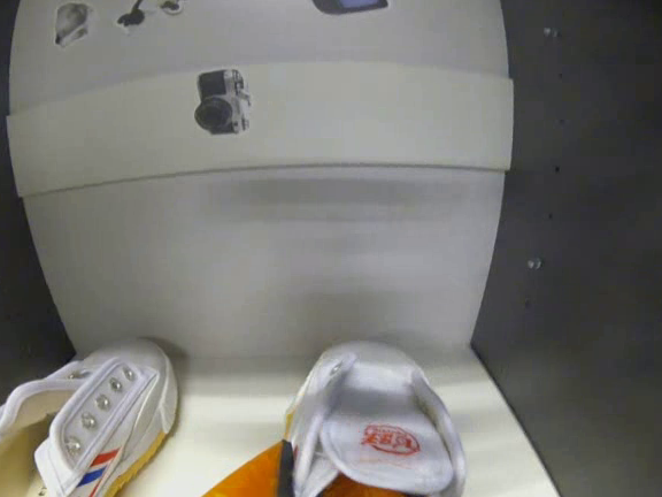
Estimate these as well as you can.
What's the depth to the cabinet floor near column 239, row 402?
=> 21.9 cm.
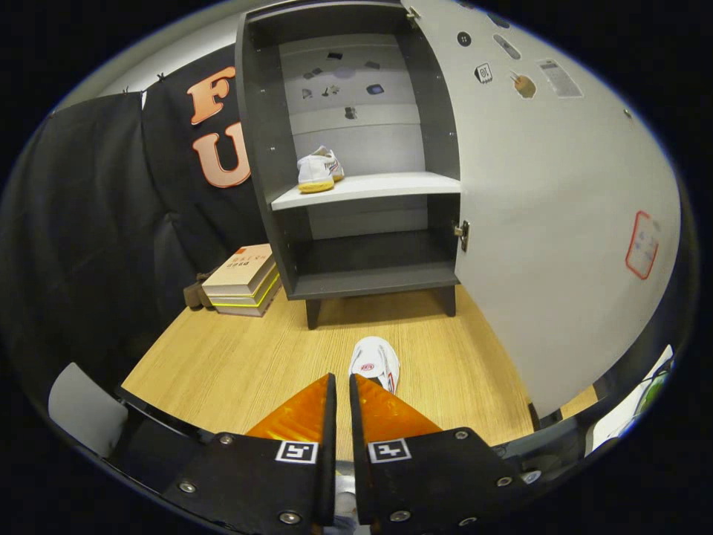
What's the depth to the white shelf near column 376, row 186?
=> 38.1 cm.
